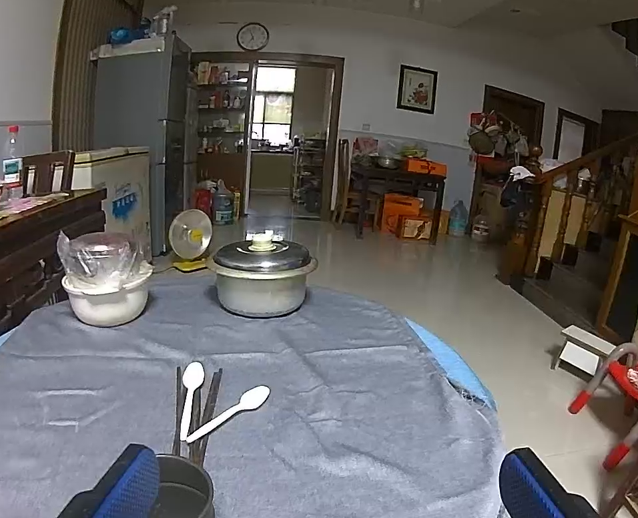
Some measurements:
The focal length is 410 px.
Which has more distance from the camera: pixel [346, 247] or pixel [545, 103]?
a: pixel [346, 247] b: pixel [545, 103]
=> b
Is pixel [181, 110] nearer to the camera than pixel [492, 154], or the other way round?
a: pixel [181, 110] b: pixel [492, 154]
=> a
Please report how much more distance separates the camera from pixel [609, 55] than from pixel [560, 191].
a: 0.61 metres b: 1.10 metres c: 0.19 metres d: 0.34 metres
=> b
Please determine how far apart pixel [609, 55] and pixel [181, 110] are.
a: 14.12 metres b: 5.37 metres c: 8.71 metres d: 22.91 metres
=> b
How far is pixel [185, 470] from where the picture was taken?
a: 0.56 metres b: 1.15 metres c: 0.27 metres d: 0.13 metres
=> c
